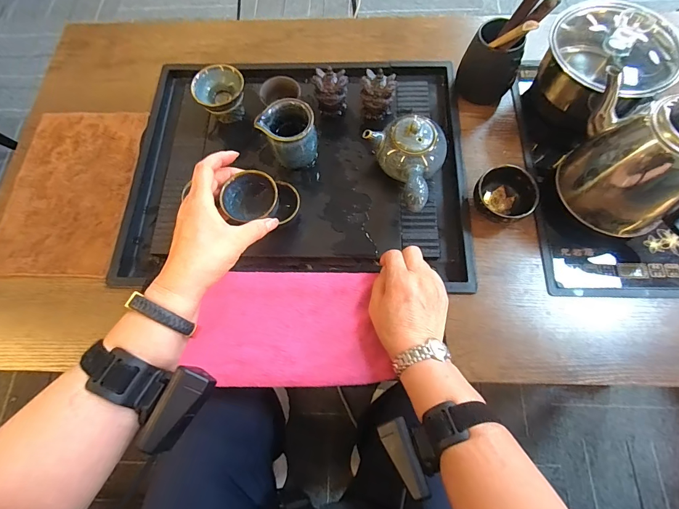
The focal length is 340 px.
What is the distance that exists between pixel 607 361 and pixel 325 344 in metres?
0.33

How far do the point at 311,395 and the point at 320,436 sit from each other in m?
0.10

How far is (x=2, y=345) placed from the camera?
0.43 meters

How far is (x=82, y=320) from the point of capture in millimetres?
439

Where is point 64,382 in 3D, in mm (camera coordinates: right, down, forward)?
(-217, 101, 271)

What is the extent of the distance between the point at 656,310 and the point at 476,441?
12.36 inches

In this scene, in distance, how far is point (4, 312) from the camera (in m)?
0.44

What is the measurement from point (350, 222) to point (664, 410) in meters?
0.98

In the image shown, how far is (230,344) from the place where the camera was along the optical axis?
41.0 cm

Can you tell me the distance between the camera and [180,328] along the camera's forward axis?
0.30 meters

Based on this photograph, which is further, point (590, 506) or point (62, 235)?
point (590, 506)

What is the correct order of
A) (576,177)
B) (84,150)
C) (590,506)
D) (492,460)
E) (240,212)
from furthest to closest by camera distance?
(590,506) → (84,150) → (576,177) → (240,212) → (492,460)

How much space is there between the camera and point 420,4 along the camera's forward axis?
1377mm

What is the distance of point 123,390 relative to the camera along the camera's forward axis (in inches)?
10.74

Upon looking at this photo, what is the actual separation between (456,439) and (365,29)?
0.64 metres

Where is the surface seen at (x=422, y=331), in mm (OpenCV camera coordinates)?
(91, 85, 376)

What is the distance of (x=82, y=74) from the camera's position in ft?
1.87

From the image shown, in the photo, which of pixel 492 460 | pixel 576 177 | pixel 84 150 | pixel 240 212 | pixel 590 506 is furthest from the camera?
pixel 590 506

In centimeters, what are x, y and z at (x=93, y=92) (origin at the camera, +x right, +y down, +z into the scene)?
(-40.3, -26.5, 56.3)

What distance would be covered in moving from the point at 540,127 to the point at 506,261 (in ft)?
0.91

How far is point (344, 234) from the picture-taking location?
0.47m

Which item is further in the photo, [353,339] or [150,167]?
[150,167]

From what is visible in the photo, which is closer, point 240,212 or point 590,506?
point 240,212
